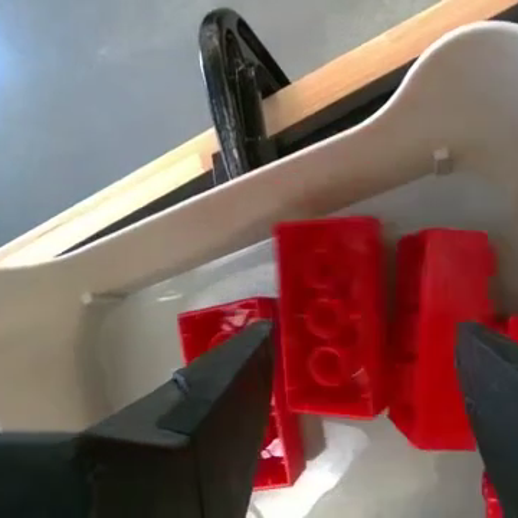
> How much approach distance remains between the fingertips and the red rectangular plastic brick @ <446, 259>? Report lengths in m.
about 0.04 m
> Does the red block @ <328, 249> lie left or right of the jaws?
left
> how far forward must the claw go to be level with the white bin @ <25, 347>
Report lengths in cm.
about 5 cm
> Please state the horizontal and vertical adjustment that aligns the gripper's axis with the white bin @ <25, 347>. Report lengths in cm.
left by 12 cm, down by 3 cm
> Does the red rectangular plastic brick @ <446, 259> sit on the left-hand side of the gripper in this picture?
nope
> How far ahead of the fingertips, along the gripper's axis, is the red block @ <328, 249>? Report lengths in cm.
about 5 cm
